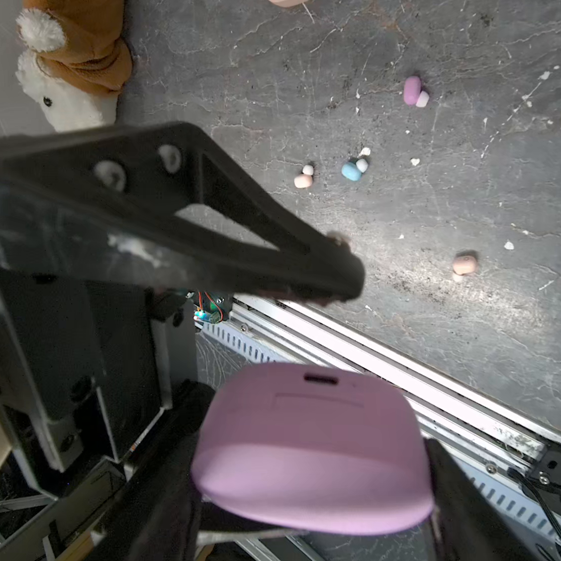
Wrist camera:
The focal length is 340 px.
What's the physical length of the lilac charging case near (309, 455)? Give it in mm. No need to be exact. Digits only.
53
